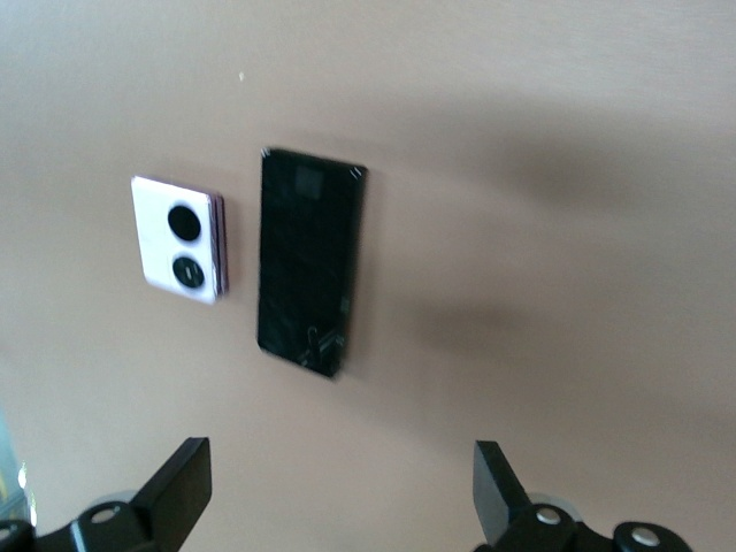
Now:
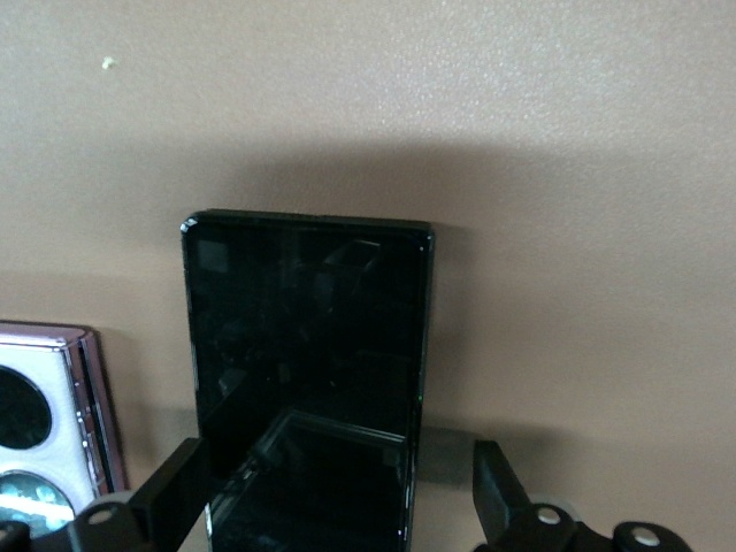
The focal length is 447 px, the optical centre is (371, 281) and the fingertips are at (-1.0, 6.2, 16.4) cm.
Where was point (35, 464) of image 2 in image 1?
[192, 251]
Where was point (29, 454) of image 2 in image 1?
[190, 246]
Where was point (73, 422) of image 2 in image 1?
[209, 235]
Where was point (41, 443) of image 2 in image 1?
[195, 240]
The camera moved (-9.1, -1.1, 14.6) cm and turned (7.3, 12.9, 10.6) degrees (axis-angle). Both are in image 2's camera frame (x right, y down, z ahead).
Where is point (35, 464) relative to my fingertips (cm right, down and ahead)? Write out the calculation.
Same point in image 1: (192, 251)
Lens distortion: small
Corrected for the turn = (192, 251) rotated by (-7.3, -12.9, -10.6) degrees = (63, 356)
Disparity in y = 356 - 464 = -108 px
Pixels from centre = 356 - 281 = 75 px
Depth = (focal length · move down - pixels from centre · move ahead) / disparity = (447 · (-1.1) - 75 · 14.6) / (-108) = (-491.7 - 1095) / (-108) = -1586.7 / (-108) = 14.7 cm
Right of the camera ≈ -11.2 cm
Down from the camera ≈ 6.1 cm
From the fingertips = (right, down, depth) - fingertips = (-11.2, 6.1, 14.7) - (-1.0, 6.2, 16.4) = (-10.2, -0.1, -1.7) cm
Between the fingers? no
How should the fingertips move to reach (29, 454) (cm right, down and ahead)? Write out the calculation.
Same point in image 1: (190, 246)
Lens distortion: small
Corrected for the turn = (190, 246) rotated by (-7.3, -12.9, -10.6) degrees = (60, 351)
Disparity in y = 351 - 454 = -103 px
Pixels from centre = 351 - 281 = 70 px
Depth = (focal length · move down - pixels from centre · move ahead) / disparity = (447 · (-1.1) - 70 · 14.6) / (-103) = (-491.7 - 1022) / (-103) = -1513.7 / (-103) = 14.7 cm
Right of the camera ≈ -11.4 cm
Down from the camera ≈ 5.8 cm
From the fingertips = (right, down, depth) - fingertips = (-11.4, 5.8, 14.7) - (-1.0, 6.2, 16.4) = (-10.4, -0.4, -1.7) cm
Between the fingers? no
